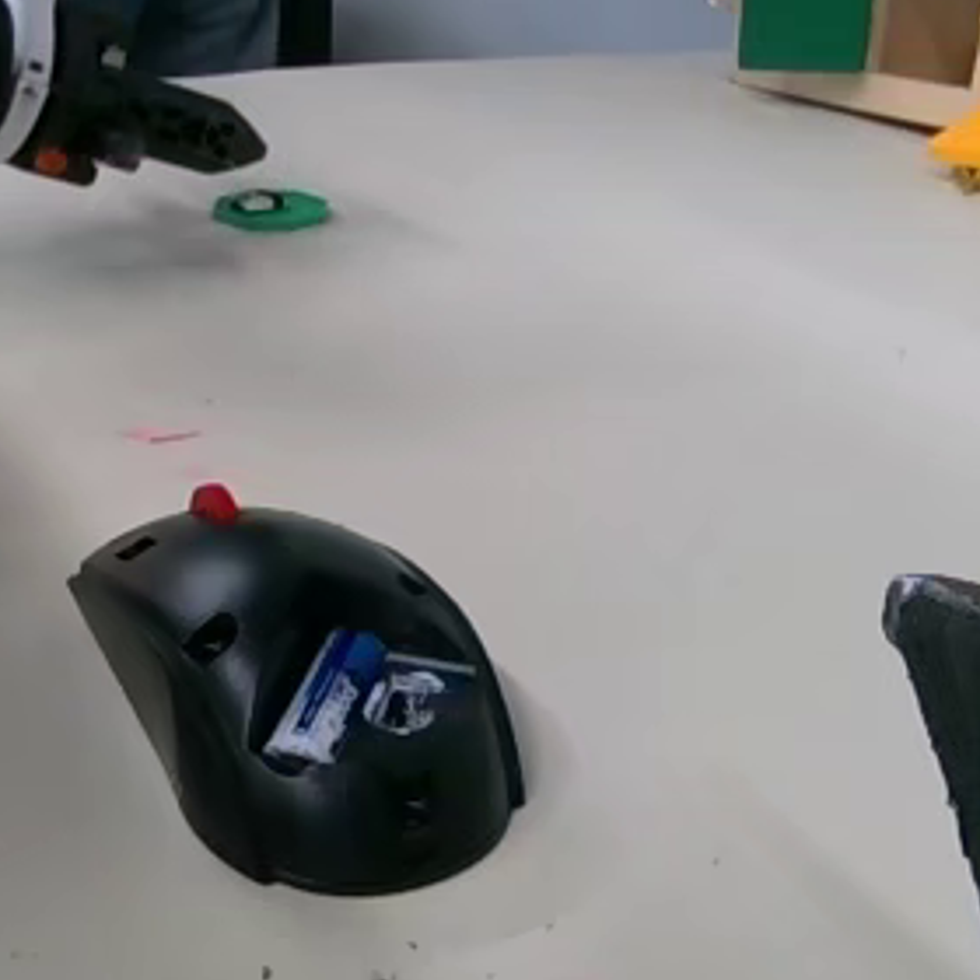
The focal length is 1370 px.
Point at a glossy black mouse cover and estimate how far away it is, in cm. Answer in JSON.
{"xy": [232, 617], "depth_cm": 24.2}
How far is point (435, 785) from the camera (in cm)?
22.3
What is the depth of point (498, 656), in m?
0.284
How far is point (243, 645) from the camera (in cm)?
23.7
